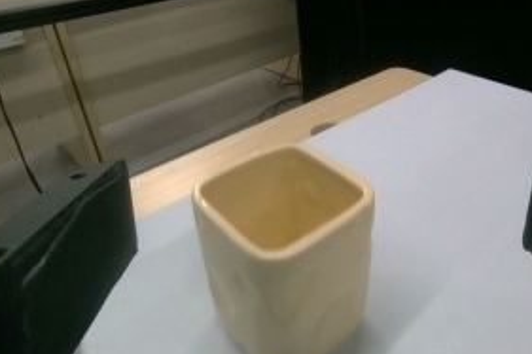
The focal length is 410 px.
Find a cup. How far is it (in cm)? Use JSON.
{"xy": [284, 264], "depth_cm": 18.8}
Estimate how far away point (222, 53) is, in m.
1.659
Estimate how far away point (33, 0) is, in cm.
110.7
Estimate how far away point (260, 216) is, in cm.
27.6
